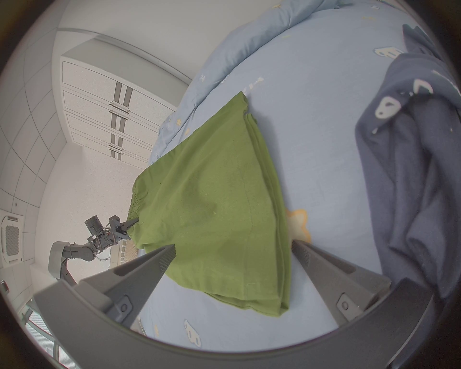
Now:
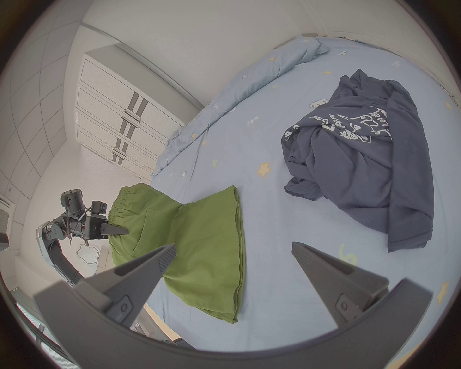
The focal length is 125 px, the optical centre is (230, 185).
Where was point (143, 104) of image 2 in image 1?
[128, 93]
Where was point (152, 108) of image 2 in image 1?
[139, 95]
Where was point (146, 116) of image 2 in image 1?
[134, 105]
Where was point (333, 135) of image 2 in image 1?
out of view
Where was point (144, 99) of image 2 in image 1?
[128, 88]
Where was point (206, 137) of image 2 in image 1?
[190, 123]
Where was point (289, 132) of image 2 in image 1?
[394, 107]
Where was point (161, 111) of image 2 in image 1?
[149, 97]
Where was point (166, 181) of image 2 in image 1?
hidden
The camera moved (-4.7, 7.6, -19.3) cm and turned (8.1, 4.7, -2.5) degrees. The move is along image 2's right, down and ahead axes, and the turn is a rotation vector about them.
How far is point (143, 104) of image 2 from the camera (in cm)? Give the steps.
In image 1: (128, 93)
Lens distortion: too large to triangulate
Depth by eye ≈ 98.4 cm
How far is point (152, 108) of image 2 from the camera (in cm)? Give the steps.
In image 1: (139, 95)
Lens distortion: too large to triangulate
Depth by eye ≈ 103.5 cm
